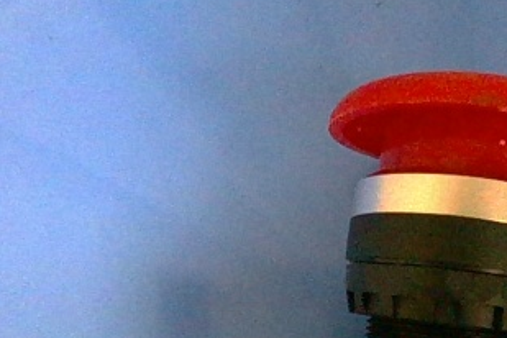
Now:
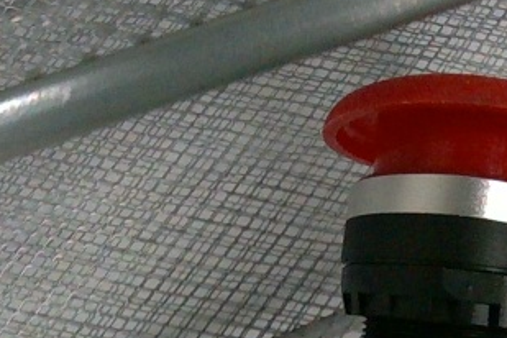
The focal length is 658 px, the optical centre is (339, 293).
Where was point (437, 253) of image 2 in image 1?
moved
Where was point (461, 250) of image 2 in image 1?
moved
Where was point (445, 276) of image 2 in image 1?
moved
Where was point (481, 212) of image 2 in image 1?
moved
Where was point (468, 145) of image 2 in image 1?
moved
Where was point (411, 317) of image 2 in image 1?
moved
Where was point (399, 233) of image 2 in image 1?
moved
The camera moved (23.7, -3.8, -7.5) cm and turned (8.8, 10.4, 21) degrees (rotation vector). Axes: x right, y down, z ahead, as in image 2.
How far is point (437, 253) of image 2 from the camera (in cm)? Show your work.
Match in image 1: it moved, so can't triangulate
Estimated depth ~ 7.8 cm
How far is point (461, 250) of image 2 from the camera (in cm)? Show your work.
Match in image 1: it moved, so can't triangulate
Estimated depth ~ 7.7 cm
